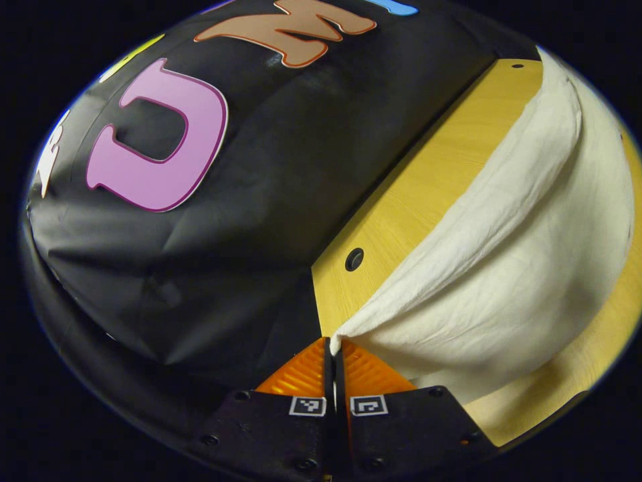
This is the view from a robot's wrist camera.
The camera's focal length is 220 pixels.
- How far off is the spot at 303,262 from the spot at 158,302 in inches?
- Somewhere around 14.9 in.
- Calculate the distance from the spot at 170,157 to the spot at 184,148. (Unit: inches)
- Straight line: 1.3 in.
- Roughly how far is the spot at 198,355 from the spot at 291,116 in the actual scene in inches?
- 24.8 in
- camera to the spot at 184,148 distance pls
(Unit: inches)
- Its depth is about 10.5 in.
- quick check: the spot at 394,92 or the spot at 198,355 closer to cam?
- That's the spot at 394,92.
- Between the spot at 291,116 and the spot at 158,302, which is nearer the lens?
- I'd say the spot at 291,116.
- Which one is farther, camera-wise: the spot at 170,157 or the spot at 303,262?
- the spot at 303,262
